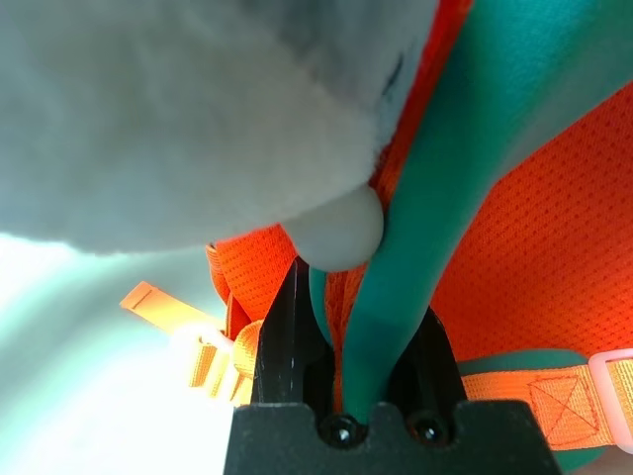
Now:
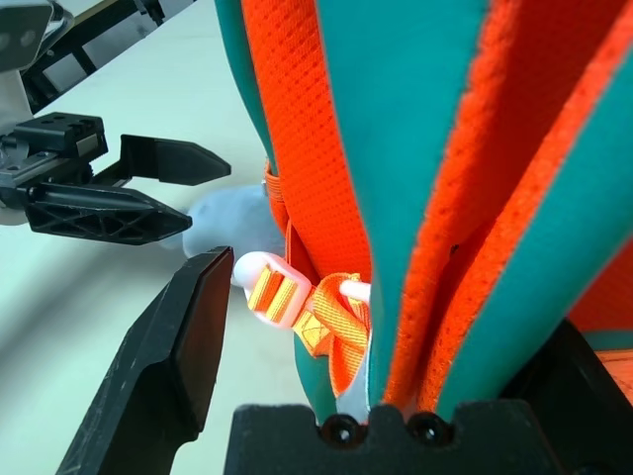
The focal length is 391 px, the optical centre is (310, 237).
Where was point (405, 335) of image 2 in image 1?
moved
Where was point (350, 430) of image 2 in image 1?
on the gripper
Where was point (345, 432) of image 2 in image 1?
on the gripper
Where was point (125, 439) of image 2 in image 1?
on the gripper
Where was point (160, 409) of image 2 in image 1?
on the gripper
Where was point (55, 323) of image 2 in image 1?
out of view
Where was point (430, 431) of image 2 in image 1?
on the gripper
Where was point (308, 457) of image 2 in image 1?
on the gripper
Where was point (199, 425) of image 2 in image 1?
on the gripper
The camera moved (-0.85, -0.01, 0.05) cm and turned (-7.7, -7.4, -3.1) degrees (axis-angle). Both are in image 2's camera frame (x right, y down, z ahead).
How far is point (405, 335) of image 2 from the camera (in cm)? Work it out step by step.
Same point in image 1: it moved, so can't triangulate
Estimated depth ~ 9.0 cm
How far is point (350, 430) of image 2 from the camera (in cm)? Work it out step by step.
Same point in image 1: it moves with the camera, so can't triangulate
Estimated depth ~ 6.2 cm
